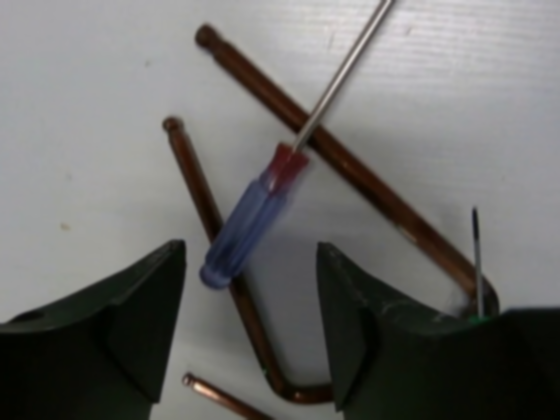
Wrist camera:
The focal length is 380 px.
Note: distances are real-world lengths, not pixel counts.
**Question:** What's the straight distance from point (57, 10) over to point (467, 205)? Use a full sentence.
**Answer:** distance from point (57, 10) to point (467, 205) is roughly 20.2 centimeters

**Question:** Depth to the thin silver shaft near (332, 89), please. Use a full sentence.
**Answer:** The thin silver shaft near (332, 89) is at a depth of 15.2 centimeters.

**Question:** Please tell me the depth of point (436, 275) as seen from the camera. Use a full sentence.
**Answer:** Seen from the camera, point (436, 275) lies at a depth of 16.7 centimeters.

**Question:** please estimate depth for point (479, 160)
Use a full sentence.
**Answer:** The camera sees point (479, 160) at a depth of 15.1 centimeters.

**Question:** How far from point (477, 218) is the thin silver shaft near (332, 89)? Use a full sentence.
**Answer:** The vector from the thin silver shaft near (332, 89) to point (477, 218) has a length of 7.9 centimeters.

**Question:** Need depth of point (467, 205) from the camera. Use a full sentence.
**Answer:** The picture puts point (467, 205) at a depth of 15.7 centimeters.

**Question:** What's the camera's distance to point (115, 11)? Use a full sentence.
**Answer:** The camera sees point (115, 11) at a depth of 16.2 centimeters.

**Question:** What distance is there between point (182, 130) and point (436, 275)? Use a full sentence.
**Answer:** In the real scene, point (182, 130) and point (436, 275) are separated by 13.0 centimeters, point to point.

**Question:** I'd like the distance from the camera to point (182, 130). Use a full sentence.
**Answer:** From the viewpoint of this photo, point (182, 130) is 16.9 centimeters away.

